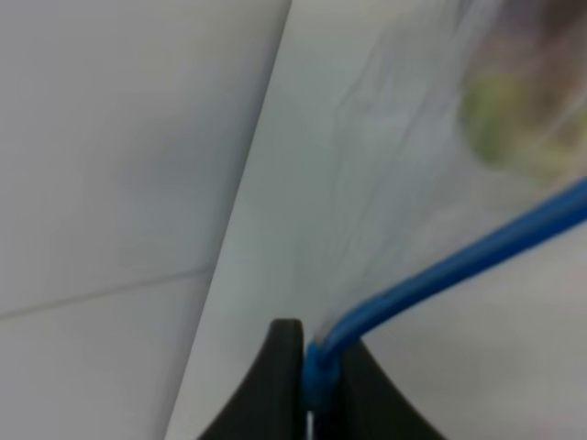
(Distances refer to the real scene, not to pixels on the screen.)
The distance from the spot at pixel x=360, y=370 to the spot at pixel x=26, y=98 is twenty-five centimetres.
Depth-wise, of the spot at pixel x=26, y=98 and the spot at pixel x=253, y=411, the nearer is the spot at pixel x=253, y=411.
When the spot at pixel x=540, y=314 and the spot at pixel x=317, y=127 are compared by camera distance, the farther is the spot at pixel x=317, y=127.
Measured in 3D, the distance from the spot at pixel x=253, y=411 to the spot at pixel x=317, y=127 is twenty-four centimetres.
